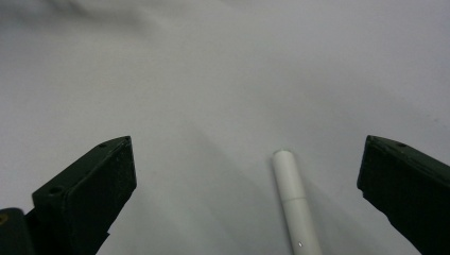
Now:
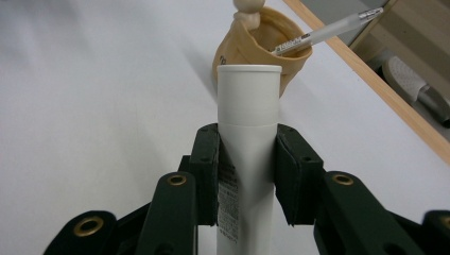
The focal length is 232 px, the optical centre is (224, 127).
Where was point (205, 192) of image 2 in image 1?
on the gripper
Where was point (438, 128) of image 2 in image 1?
out of view
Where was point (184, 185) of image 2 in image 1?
on the gripper
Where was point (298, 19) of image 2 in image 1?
out of view
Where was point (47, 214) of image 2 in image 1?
[56, 100]
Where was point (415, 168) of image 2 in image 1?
out of view
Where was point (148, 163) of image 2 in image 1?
[135, 45]
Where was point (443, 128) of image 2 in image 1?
out of view
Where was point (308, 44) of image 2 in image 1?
out of view
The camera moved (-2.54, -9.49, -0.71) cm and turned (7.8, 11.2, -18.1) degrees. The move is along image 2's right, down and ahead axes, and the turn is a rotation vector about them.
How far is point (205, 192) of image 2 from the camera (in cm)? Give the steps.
Match in image 1: it moves with the camera, so can't triangulate
Estimated depth ≈ 6.8 cm
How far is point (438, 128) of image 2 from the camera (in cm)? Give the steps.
Match in image 1: out of view, so can't triangulate
Estimated depth ≈ 148.9 cm
